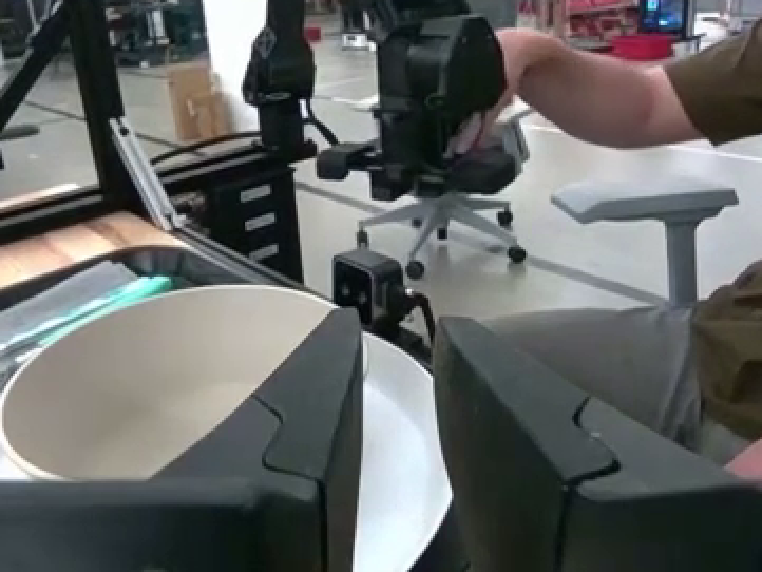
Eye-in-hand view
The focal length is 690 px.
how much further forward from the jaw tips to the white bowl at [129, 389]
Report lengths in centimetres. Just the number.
23.2
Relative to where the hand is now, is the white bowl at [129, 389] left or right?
left
